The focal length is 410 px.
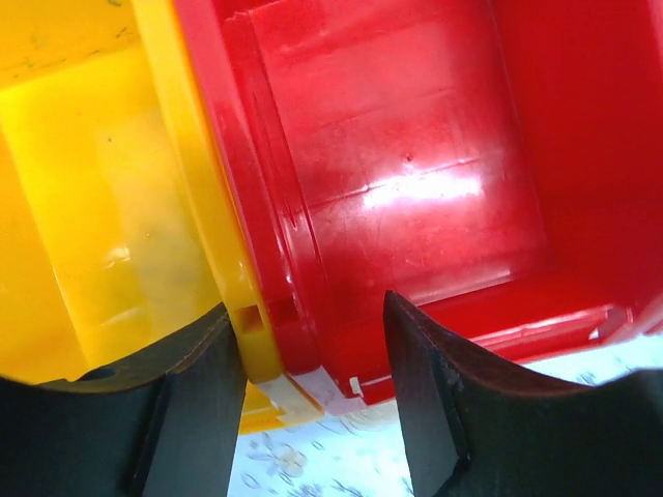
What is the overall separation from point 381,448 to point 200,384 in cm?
13.7

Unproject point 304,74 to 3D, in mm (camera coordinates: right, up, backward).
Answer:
(-9, 79, -179)

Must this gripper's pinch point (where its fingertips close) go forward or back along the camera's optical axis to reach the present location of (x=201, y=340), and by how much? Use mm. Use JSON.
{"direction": "back", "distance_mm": 55}

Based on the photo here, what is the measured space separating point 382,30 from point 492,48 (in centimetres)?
4.9

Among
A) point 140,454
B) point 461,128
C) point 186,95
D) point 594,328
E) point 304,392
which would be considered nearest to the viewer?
point 140,454

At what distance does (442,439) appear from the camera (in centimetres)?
7.8

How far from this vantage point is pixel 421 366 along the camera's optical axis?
9.5cm

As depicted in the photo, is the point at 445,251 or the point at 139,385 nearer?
the point at 139,385

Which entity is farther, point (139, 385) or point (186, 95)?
point (186, 95)

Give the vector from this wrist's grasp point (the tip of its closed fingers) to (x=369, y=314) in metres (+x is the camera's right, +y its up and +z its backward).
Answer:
(0.022, -0.010, -0.037)

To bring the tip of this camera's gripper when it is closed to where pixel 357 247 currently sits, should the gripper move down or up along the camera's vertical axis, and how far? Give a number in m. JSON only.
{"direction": "up", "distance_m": 0.020}

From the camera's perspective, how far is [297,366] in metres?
0.122

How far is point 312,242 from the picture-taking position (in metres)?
0.184

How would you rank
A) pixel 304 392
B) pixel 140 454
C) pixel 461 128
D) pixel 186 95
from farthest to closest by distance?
1. pixel 461 128
2. pixel 304 392
3. pixel 186 95
4. pixel 140 454

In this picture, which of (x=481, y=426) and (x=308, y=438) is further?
(x=308, y=438)

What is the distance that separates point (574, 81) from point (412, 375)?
5.15 inches

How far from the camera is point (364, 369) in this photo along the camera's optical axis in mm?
154

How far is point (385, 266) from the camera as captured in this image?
0.186 metres

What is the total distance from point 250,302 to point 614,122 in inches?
5.61

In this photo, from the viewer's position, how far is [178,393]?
7.2 cm

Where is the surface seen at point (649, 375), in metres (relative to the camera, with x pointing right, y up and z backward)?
(0.028, -0.010, -0.034)

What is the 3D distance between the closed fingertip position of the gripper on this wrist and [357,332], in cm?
3.8

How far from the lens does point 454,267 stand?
0.185 meters

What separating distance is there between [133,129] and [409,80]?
0.126 metres

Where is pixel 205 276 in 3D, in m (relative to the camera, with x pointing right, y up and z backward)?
(-0.054, -0.011, -0.188)

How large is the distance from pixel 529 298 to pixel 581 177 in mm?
53

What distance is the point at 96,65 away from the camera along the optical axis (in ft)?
0.593
